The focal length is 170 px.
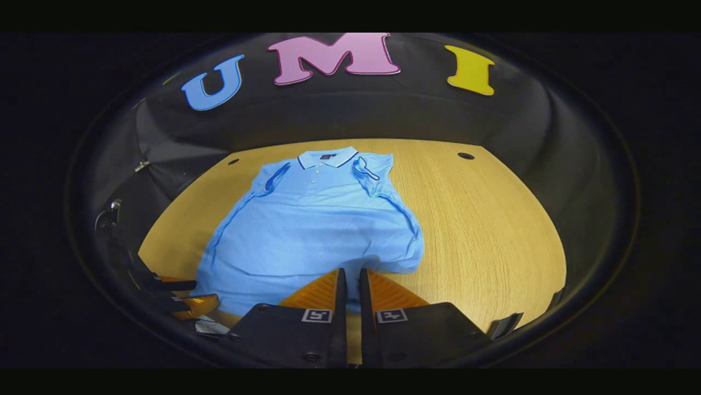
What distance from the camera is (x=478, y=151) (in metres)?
0.48

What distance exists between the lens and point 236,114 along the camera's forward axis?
0.42 metres

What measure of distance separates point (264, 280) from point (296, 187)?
0.821 feet

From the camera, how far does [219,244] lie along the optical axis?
0.24m

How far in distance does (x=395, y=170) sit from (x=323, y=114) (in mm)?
352

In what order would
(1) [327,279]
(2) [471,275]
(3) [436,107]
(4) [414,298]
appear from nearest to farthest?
(4) [414,298] < (1) [327,279] < (2) [471,275] < (3) [436,107]

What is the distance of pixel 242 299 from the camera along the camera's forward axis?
159 millimetres

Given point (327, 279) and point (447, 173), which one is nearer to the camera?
point (327, 279)

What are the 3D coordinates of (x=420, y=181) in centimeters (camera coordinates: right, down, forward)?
(16.3, -7.7, 36.2)

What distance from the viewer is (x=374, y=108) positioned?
1.463ft

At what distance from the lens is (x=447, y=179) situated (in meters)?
0.36

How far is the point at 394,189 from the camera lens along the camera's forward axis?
0.33m

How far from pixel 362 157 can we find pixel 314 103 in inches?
11.36

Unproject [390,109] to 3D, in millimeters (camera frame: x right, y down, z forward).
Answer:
(134, -386, 441)

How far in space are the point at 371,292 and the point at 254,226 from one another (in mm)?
271

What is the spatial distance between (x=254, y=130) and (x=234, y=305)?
0.72 metres

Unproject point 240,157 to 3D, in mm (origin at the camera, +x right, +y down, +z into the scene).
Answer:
(-517, -281, 602)

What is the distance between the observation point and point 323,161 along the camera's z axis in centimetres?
46.0

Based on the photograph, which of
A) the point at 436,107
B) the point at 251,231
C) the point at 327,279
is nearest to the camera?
the point at 327,279

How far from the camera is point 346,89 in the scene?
1.215 feet

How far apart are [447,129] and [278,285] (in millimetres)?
718

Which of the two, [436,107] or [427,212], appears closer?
[427,212]

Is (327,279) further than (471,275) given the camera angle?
No
